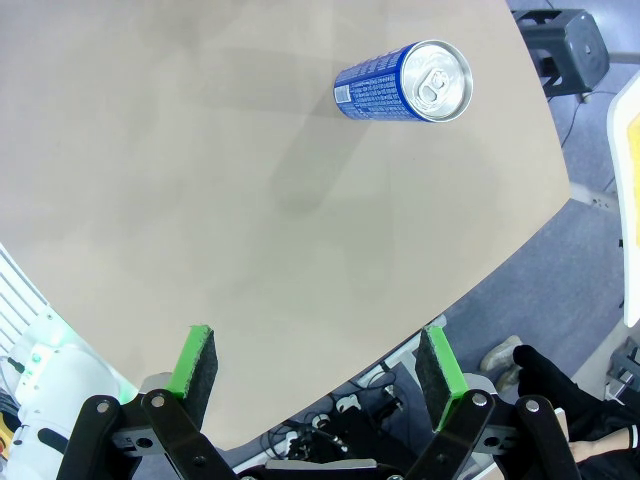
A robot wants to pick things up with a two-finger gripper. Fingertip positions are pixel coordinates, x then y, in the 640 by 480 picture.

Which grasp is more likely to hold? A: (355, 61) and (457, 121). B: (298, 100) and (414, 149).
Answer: A

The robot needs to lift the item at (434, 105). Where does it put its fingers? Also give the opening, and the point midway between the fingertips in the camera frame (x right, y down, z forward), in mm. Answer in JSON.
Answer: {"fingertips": [[402, 33], [422, 135]], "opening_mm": 73, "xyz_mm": [61, -110, 222]}

